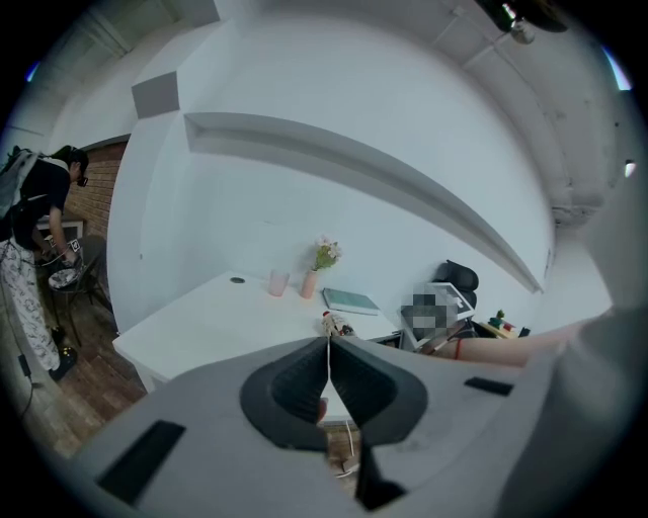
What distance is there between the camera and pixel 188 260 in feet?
2.246

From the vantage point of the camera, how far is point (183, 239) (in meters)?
0.663

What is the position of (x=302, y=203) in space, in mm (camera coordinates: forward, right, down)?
(713, -109, -265)

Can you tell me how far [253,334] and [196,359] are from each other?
0.504 ft

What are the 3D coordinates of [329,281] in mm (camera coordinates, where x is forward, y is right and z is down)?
(790, 26, 123)

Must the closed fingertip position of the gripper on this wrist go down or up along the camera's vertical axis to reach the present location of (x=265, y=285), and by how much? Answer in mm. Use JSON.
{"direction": "down", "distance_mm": 75}

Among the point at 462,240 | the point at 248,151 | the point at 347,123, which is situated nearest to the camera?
the point at 347,123

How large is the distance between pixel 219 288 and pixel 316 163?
2.340ft

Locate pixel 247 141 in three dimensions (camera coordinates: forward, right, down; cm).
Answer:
(62.5, -39.8, -60.7)

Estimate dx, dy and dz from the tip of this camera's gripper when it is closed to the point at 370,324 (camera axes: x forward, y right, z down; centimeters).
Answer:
(47.3, 17.8, 21.8)

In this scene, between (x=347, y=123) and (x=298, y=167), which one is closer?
(x=347, y=123)

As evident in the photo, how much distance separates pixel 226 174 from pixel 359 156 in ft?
2.222

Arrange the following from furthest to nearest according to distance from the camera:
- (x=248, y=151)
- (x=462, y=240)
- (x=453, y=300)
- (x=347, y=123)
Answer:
(x=462, y=240), (x=248, y=151), (x=347, y=123), (x=453, y=300)

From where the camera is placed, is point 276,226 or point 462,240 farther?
point 462,240

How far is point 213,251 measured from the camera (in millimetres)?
696

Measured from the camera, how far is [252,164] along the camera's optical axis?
652 millimetres

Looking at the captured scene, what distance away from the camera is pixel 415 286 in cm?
86.3

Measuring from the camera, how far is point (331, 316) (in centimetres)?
44.0

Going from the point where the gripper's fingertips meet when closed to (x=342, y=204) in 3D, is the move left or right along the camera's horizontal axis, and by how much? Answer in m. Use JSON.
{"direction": "right", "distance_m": 0.082}

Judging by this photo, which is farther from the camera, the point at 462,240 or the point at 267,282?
the point at 462,240

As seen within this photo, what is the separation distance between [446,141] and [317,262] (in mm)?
979

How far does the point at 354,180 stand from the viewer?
72.0cm

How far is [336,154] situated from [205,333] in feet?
2.897

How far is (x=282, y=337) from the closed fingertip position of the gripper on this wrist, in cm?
33.5

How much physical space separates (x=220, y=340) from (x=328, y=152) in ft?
2.845

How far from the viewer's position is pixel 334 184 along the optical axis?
713 millimetres

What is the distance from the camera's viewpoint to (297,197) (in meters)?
0.705
